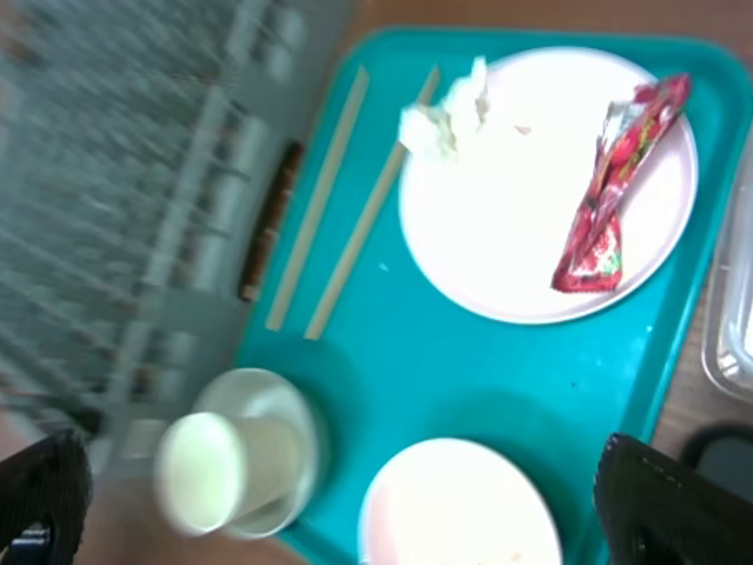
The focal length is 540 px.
Looking at the image, how far left or right of the fingertips is the smaller dish at [250, 392]?
[A] right by 74 millimetres
[B] left by 74 millimetres
-> B
Estimate the distance from the fingertips to the white plate at [487, 214].
[A] 448 millimetres
[B] 922 millimetres
[C] 313 millimetres
[D] 643 millimetres
-> C
Along the approach vector, what's the offset from the TCP to the smaller dish at [250, 392]?
[A] 129 millimetres
[B] 1364 millimetres
[C] 622 millimetres
[D] 283 millimetres
-> D
